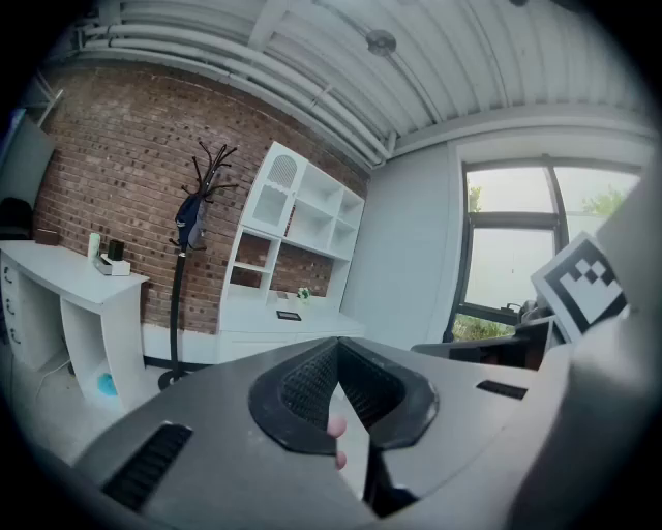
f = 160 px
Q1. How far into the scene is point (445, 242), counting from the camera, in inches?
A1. 44.4 in.

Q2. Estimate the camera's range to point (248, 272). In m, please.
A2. 1.209 m.

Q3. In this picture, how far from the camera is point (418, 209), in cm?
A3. 135.7 cm.

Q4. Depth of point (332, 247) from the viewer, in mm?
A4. 1648 mm.

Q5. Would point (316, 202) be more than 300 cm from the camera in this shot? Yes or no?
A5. No.

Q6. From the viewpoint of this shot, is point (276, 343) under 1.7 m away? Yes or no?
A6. Yes.

